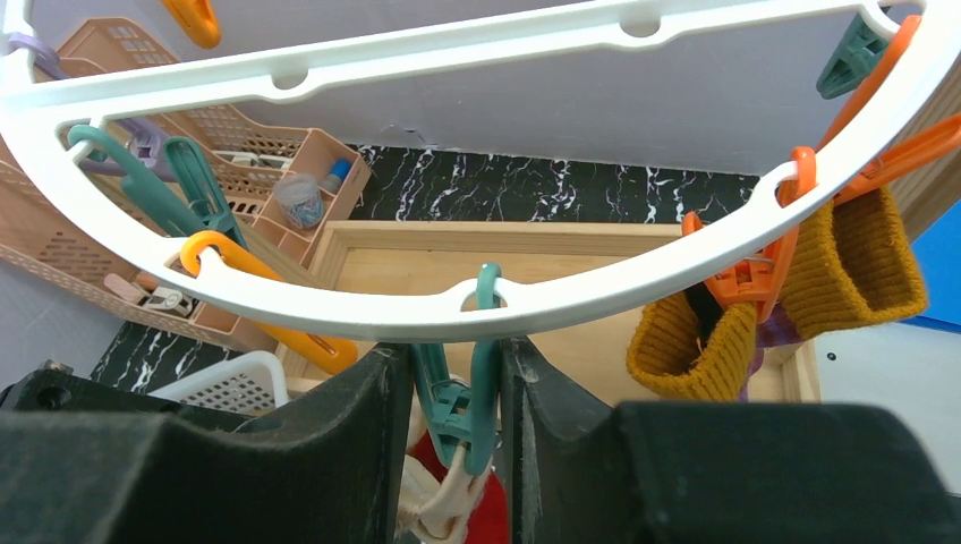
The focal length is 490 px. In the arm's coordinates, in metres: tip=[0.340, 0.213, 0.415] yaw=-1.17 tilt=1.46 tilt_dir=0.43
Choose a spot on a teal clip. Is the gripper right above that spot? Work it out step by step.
Teal clip: pixel (458, 407)
Spot straight below the gripper: (575, 510)
Error right in the image: about 0.000 m
Error up in the image: about -0.022 m, ignoring height (the point only appears above the landing spot because of the viewpoint)
Image right, in the arm's axes = (cos(yaw), sin(yaw)) = (cos(-1.17), sin(-1.17)) = (0.390, -0.921)
Image up, in the arm's axes = (-sin(yaw), cos(yaw)) = (0.921, 0.390)
Move = error right * image right + error up * image up = 0.000 * (0.390, -0.921) + (-0.022) * (0.921, 0.390) = (-0.020, -0.009) m
Goal = tip + move = (0.340, 0.213) + (-0.020, -0.009) = (0.320, 0.204) m
Length of the move = sqrt((-0.020)^2 + (-0.009)^2) = 0.022 m
Lined up (within 0.02 m)? 0.022 >= 0.02, so no
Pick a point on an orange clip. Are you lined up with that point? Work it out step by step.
Orange clip: pixel (749, 282)
Spot straight below the gripper: (575, 510)
Error right in the image: about 0.094 m
Error up in the image: about 0.021 m
Image right, in the arm's axes = (cos(yaw), sin(yaw)) = (cos(-1.17), sin(-1.17)) = (0.390, -0.921)
Image up, in the arm's axes = (-sin(yaw), cos(yaw)) = (0.921, 0.390)
Move = error right * image right + error up * image up = 0.094 * (0.390, -0.921) + 0.021 * (0.921, 0.390) = (0.056, -0.078) m
Goal = tip + move = (0.340, 0.213) + (0.056, -0.078) = (0.396, 0.135) m
Length of the move = sqrt(0.056^2 + (-0.078)^2) = 0.096 m
Lined up (within 0.02 m)? 0.096 >= 0.02, so no
